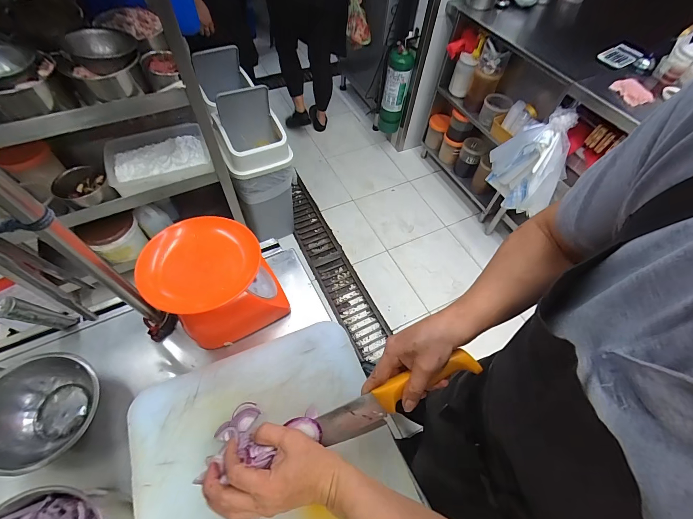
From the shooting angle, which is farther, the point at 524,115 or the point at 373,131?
the point at 373,131

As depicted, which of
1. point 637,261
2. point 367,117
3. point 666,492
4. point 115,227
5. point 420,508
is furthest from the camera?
point 367,117

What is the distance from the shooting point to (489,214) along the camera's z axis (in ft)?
5.87

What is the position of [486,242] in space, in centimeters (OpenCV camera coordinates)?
(84.1, -9.8, 187.2)

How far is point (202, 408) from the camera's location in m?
0.46

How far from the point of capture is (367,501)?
0.33 meters

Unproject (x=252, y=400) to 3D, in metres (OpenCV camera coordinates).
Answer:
(-0.142, 0.214, 0.472)

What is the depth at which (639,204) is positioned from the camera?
237 millimetres

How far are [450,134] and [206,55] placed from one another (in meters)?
1.30

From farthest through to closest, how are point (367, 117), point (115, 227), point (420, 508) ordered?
1. point (367, 117)
2. point (115, 227)
3. point (420, 508)

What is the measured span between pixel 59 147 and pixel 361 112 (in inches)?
66.88

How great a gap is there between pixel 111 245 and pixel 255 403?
102.8 centimetres

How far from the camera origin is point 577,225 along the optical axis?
0.33 meters

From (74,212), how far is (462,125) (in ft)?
5.89

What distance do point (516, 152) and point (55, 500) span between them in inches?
64.36

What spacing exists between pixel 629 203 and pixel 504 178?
53.61 inches

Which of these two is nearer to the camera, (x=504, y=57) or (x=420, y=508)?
(x=420, y=508)

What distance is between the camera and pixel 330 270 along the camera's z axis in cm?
164.0

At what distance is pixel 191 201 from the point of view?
132.1 cm

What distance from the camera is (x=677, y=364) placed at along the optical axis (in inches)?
6.92

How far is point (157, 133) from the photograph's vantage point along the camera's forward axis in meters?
1.18

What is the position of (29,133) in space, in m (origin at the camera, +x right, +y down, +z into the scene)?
(-0.820, -0.326, 0.813)

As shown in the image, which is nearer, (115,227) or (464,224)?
(115,227)
